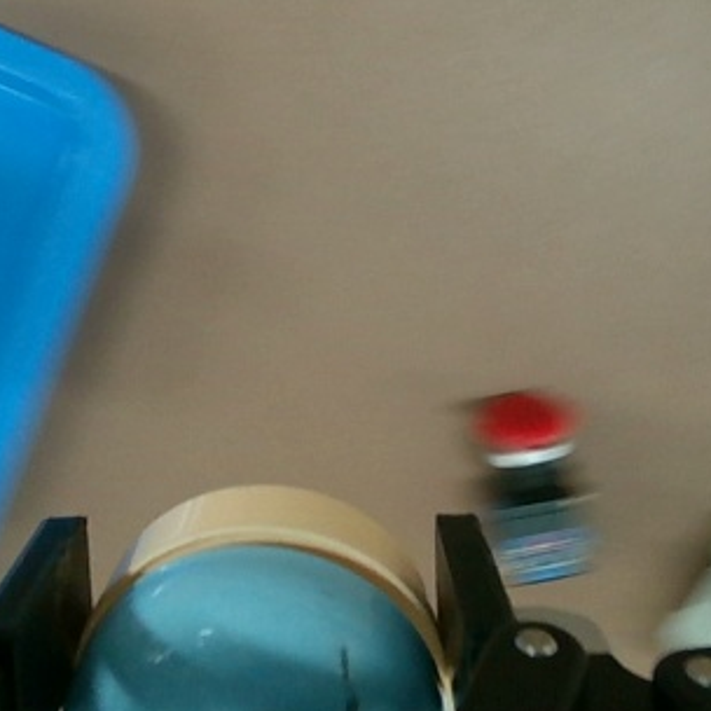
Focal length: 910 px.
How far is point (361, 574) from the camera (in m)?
0.133
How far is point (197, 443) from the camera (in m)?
0.405
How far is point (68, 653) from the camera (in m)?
0.142
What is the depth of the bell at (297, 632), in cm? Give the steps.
True span ≈ 5.2 cm
Edges: (85, 632), (436, 632)
Span in pixels = 436 - 85 = 351 px
Distance from the camera = focal length * true span / span in pixels = 910 * 5.2 / 351 = 13.5 cm
